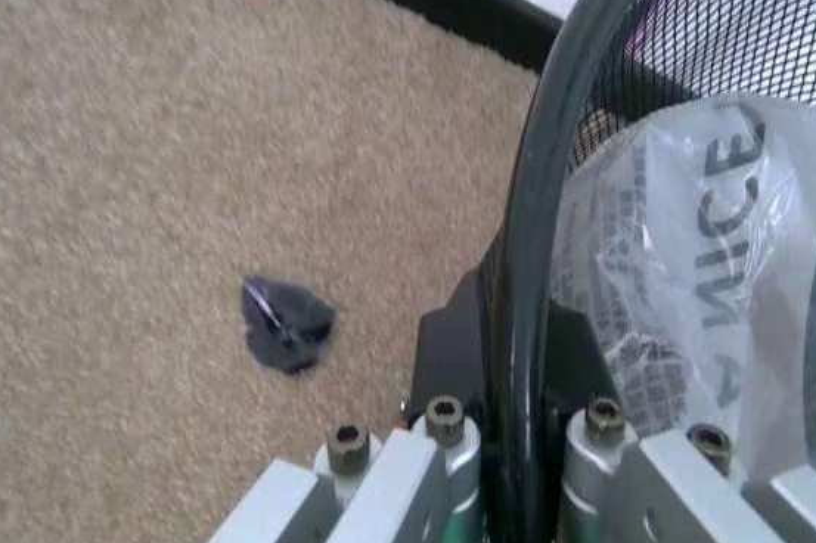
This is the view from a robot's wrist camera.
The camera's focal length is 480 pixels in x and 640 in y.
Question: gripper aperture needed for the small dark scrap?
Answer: 57mm

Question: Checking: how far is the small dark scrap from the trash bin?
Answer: 264mm

